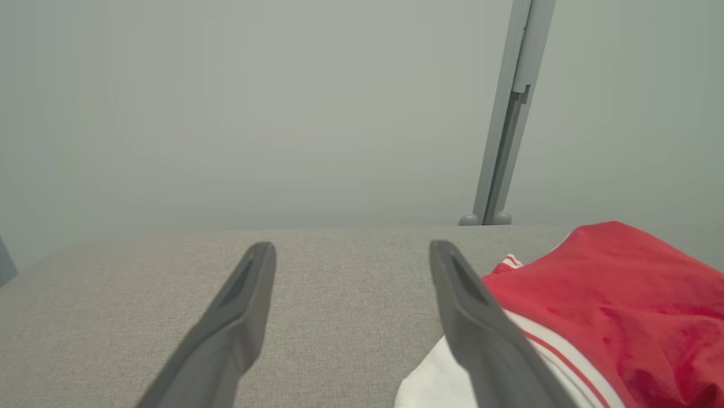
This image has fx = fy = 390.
Camera-to-spot at pixel x=327, y=395 range?
a. 26.3 cm
b. 15.8 cm
c. 43.9 cm
-> a
closer to camera: the garment at x=650, y=342 or the spot at pixel x=649, y=112?
a. the garment at x=650, y=342
b. the spot at pixel x=649, y=112
-> a
Please give distance of the spot at pixel x=327, y=395 from the garment at x=650, y=342.
a. 9.1 cm
b. 30.1 cm
c. 13.5 cm
d. 20.2 cm
-> d
Judging by depth only, is the spot at pixel x=684, y=394 nearer to the viewer than the spot at pixel x=41, y=406?
a. No
b. Yes
-> b
How much farther away does the spot at pixel x=135, y=49 sit than the spot at pixel x=416, y=368?
a. 46.1 cm
b. 30.0 cm
-> b
Range to the spot at pixel x=253, y=389?
a. 15.1 cm
b. 26.6 cm
-> b
